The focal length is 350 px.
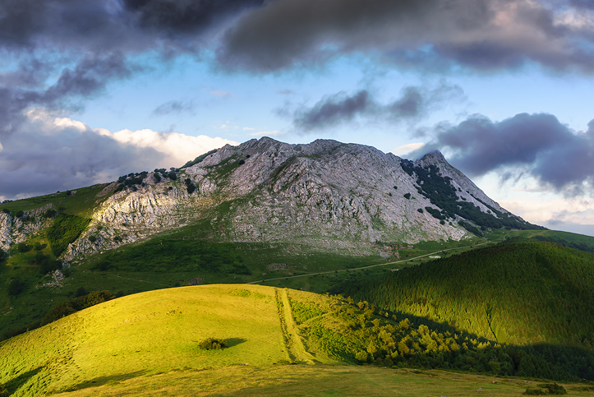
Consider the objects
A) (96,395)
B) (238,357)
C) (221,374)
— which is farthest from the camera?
(238,357)

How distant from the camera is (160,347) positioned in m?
75.4

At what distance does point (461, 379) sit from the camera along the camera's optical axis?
75.1 meters

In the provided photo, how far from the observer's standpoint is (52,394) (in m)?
57.9

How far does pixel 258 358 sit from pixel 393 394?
1242 inches

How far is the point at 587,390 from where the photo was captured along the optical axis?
218ft

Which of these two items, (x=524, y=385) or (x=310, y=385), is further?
(x=524, y=385)

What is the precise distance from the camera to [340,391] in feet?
183

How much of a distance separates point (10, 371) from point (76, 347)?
11.8 m

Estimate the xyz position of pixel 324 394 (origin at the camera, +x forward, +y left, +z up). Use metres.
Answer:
(53.66, -4.05, -30.90)

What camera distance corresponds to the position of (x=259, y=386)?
2224 inches

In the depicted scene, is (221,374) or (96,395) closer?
(96,395)

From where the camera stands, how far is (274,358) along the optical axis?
77.9 m

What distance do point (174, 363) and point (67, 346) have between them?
27.4 metres

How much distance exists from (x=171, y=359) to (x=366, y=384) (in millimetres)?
38827

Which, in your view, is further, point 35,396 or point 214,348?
point 214,348

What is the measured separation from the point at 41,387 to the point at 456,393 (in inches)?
2862

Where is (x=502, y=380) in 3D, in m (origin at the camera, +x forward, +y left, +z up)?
(76.87, -44.53, -40.70)

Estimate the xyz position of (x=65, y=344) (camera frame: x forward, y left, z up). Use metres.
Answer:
(77.29, 52.14, -34.01)

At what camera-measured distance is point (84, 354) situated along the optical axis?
72.1 metres

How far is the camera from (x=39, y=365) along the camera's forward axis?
69631 millimetres

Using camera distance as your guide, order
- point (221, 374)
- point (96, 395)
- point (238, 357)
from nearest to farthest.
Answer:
point (96, 395) → point (221, 374) → point (238, 357)

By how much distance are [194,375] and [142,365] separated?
42.2ft
